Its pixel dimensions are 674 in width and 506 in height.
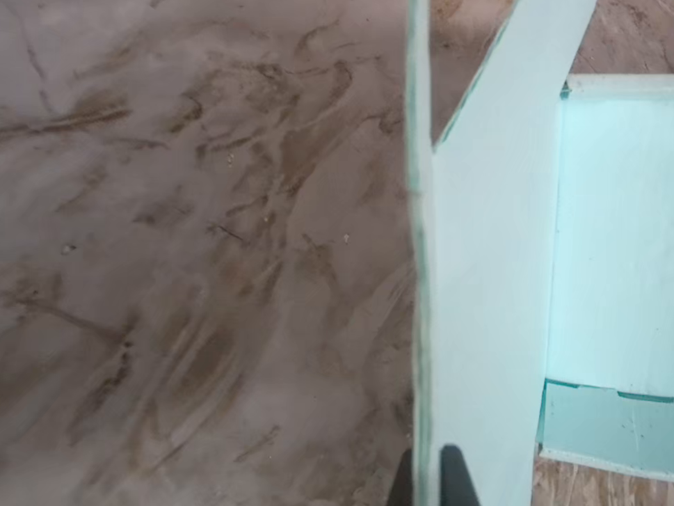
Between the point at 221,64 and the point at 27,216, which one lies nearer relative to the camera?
the point at 27,216

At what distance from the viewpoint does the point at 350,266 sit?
0.219 m

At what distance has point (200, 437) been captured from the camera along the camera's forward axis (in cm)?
19.2

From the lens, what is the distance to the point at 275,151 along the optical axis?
218 mm

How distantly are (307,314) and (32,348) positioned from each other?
9.2 centimetres

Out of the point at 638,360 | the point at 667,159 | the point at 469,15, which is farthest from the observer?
the point at 469,15

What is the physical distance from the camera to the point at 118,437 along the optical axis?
18.5cm

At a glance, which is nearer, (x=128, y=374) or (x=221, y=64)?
(x=128, y=374)

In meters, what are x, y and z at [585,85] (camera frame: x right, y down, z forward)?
(0.099, -0.062, 0.168)

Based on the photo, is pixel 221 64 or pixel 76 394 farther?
pixel 221 64

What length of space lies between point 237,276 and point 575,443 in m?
0.166

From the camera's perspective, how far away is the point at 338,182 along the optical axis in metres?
0.224

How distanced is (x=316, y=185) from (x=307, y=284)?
0.140ft

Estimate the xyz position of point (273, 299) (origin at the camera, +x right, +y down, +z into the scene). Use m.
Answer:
(-0.024, 0.017, 0.207)

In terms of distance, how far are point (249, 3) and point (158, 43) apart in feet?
0.149

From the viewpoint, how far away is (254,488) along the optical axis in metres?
0.194

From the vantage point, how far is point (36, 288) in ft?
0.606

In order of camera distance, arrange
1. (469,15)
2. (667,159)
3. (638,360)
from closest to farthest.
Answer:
(667,159) < (638,360) < (469,15)

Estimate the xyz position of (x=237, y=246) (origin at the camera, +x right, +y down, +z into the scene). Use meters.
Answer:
(-0.039, -0.003, 0.206)

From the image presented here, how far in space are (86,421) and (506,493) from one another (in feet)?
0.469

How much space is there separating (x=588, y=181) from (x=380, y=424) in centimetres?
13.7

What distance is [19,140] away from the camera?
0.190 m

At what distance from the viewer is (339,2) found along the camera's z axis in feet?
0.791
